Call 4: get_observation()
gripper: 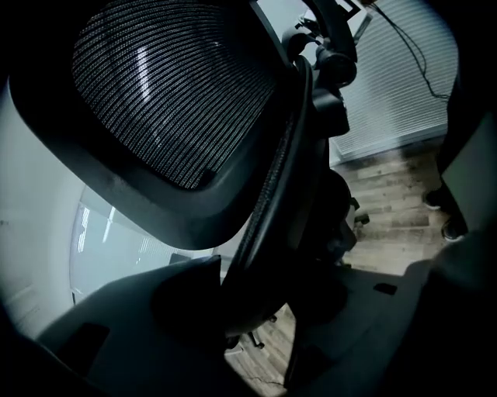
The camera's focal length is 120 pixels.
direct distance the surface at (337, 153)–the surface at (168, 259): 2144 mm.
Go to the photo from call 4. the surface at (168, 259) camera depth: 1149 mm.
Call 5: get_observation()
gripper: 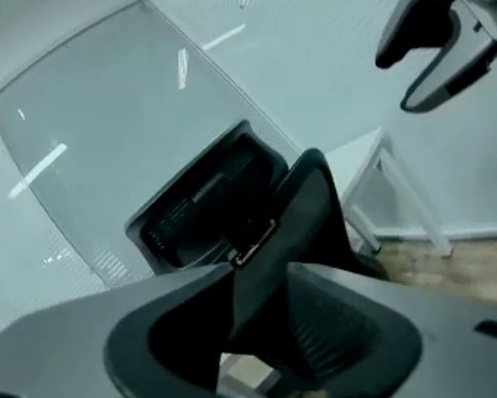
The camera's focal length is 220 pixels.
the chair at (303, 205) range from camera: 478 mm.
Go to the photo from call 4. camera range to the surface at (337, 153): 881 mm.
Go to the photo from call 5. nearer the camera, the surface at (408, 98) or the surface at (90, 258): The surface at (408, 98).
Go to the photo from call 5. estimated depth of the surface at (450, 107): 540 mm.
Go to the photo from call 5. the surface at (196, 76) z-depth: 1192 mm.
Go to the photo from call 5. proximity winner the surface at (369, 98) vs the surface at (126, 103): The surface at (369, 98).
